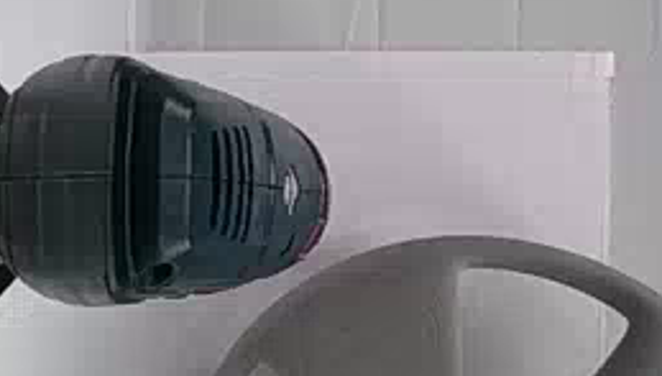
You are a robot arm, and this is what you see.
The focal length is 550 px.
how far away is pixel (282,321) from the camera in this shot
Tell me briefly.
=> Its depth is about 0.265 meters.
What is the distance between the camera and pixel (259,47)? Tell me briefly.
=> Depth: 0.905 meters.
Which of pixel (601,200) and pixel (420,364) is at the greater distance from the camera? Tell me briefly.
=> Pixel (601,200) sits farther back.
